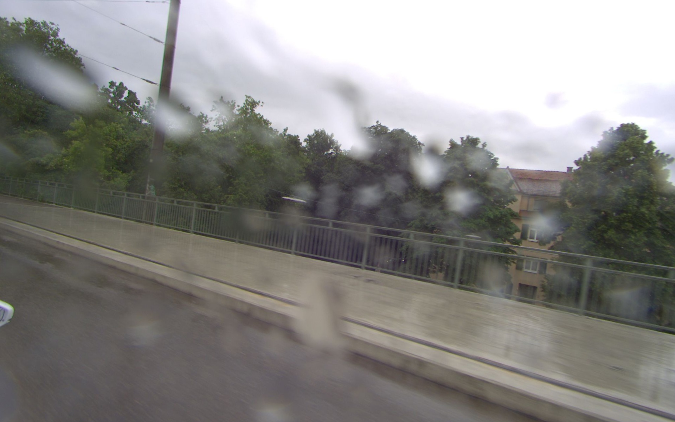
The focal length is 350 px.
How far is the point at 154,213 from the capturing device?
46.8 ft

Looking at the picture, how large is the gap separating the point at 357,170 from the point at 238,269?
106 ft

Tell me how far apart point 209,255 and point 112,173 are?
20.1 metres

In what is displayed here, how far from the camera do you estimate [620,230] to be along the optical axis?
930 inches

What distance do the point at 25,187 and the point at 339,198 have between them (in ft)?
86.3

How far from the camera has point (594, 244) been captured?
23.6m

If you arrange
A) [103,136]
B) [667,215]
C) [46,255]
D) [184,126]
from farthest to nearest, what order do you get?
[184,126], [103,136], [667,215], [46,255]

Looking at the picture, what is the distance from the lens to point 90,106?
27596 mm

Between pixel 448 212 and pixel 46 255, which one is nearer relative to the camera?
pixel 46 255

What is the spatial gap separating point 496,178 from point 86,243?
87.3ft

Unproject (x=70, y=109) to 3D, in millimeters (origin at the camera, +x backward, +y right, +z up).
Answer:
(-26394, -20465, 8128)

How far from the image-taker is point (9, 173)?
909 inches

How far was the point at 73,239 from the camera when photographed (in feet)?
28.7

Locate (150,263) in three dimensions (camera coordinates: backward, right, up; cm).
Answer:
(-685, -372, -83)

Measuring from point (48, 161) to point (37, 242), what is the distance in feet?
51.3

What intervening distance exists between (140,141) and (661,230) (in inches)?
1440

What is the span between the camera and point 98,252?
7456 millimetres

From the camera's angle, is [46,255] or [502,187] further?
[502,187]

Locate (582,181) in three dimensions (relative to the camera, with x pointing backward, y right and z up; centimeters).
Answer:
(-2667, 1874, 290)

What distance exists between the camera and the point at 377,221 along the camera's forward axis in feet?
123

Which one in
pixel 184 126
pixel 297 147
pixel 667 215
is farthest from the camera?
pixel 297 147

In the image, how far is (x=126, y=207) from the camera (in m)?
15.4

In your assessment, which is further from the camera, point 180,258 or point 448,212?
point 448,212
